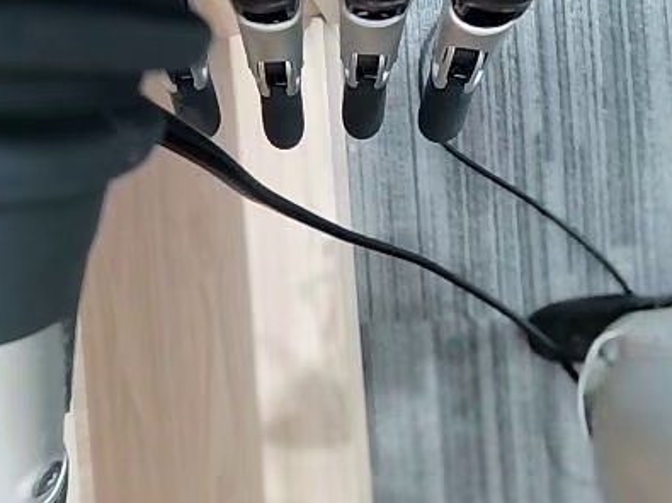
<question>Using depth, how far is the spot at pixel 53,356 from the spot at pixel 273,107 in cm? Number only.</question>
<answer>14.1</answer>
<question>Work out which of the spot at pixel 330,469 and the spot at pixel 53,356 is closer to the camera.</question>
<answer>spot at pixel 53,356</answer>
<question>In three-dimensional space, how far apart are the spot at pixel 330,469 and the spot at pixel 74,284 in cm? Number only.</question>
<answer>58.0</answer>
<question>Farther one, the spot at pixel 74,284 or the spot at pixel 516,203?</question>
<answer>spot at pixel 516,203</answer>
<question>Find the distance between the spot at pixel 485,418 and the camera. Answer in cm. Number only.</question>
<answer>62.2</answer>
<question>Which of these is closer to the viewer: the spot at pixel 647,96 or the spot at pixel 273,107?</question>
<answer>spot at pixel 273,107</answer>
